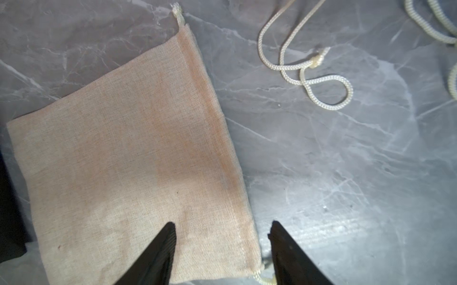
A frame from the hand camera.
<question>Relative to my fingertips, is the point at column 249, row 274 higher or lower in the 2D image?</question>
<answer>lower</answer>
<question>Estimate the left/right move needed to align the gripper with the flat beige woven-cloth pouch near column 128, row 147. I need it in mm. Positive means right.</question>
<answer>-100</answer>
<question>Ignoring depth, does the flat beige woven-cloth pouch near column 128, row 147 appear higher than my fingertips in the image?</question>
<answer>yes</answer>
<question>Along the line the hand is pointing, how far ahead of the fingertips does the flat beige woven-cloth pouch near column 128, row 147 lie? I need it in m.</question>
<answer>0.085</answer>
